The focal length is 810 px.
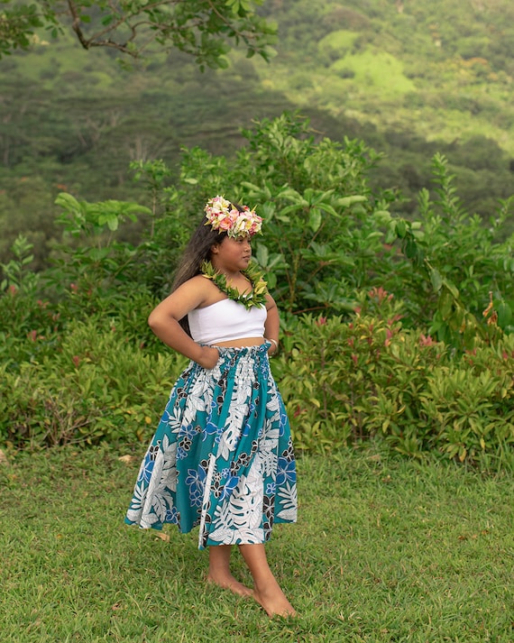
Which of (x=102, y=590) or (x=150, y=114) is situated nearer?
(x=102, y=590)

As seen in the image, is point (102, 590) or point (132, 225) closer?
point (102, 590)

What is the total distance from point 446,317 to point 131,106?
20854 millimetres

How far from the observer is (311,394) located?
14.8 ft

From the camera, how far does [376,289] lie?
539 centimetres

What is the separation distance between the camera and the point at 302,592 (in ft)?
9.59

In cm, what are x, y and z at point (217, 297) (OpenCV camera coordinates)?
(-14, -9, 288)

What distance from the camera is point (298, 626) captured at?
8.77 ft

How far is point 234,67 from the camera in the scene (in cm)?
2466

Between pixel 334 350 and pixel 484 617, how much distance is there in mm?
2066

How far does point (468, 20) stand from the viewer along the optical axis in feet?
82.0

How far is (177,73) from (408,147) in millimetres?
7441

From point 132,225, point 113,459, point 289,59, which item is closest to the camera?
point 113,459

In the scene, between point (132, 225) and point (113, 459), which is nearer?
point (113, 459)

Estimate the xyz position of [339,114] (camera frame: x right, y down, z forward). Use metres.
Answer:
(2.36, -5.94, 23.20)

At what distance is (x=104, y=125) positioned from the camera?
23.3m

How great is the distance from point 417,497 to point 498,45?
2349 cm

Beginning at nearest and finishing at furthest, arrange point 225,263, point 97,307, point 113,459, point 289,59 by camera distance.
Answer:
1. point 225,263
2. point 113,459
3. point 97,307
4. point 289,59

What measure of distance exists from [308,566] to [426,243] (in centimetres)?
279

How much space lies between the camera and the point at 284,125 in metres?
6.39

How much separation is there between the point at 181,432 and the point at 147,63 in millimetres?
5197

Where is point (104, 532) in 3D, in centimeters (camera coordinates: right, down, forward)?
(-66, 92, 353)

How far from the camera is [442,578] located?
3049 millimetres
